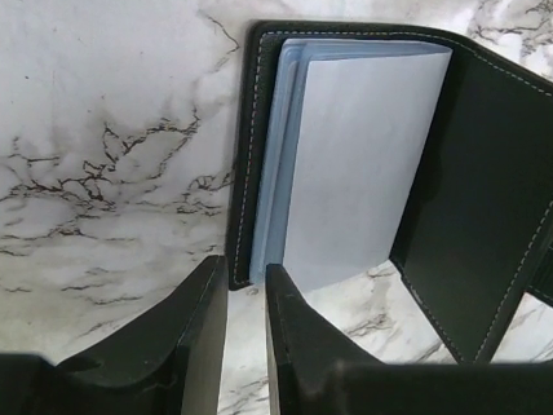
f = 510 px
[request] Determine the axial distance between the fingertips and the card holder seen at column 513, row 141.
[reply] 1.6 in
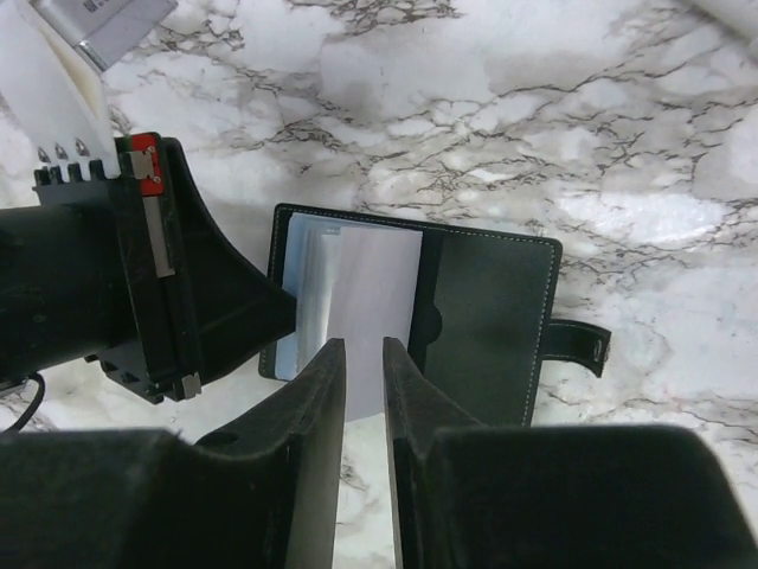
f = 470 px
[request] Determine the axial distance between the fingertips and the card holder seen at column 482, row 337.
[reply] 2.1 in
